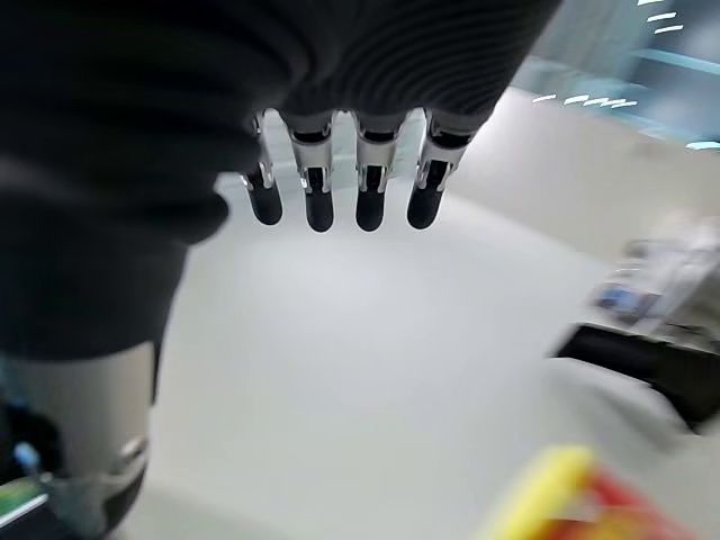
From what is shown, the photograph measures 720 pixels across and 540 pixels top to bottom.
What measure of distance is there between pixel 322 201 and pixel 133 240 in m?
0.13

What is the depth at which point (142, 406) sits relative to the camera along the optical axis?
0.236 ft

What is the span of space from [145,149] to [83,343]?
36 mm

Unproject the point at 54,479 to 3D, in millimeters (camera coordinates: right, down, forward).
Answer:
(-55, 37, 67)

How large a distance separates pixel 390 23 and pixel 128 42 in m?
0.04

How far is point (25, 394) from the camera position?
0.197 ft

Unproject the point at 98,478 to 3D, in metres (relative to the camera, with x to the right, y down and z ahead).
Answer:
(-0.047, 0.037, 0.068)

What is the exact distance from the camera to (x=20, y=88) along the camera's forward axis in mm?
44

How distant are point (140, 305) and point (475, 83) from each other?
79 mm

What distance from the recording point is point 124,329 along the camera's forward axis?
0.212ft

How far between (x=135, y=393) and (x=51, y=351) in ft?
0.05

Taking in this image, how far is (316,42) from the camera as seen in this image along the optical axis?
55mm

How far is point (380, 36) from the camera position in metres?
0.06

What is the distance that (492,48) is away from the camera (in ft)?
0.22

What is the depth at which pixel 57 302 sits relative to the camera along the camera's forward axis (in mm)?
58

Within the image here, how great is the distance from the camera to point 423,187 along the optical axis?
15.8 cm

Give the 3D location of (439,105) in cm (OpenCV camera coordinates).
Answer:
(2.1, -4.0, 7.9)

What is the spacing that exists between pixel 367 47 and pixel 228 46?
27 millimetres

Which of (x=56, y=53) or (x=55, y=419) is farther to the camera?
(x=55, y=419)
